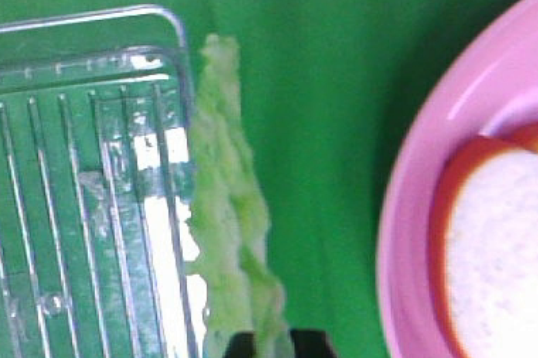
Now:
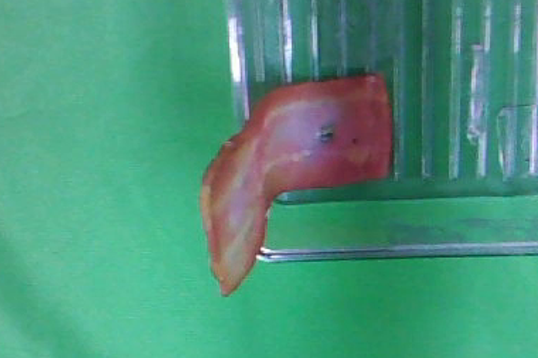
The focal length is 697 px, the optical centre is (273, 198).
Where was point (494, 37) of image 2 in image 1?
out of view
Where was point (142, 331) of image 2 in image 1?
out of view
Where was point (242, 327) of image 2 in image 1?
out of view
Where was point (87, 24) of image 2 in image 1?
out of view
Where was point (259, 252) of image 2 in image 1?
out of view
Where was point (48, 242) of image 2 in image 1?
out of view
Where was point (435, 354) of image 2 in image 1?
out of view
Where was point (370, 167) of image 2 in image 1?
out of view
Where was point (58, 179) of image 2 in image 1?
out of view
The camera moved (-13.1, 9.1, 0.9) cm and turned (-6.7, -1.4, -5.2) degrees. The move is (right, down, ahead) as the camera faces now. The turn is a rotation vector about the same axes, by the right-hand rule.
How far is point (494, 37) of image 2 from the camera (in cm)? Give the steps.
In image 1: out of view, so can't triangulate
Depth by eye: about 26.9 cm
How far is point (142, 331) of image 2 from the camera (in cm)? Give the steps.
In image 1: out of view, so can't triangulate
Depth by eye: about 30.3 cm
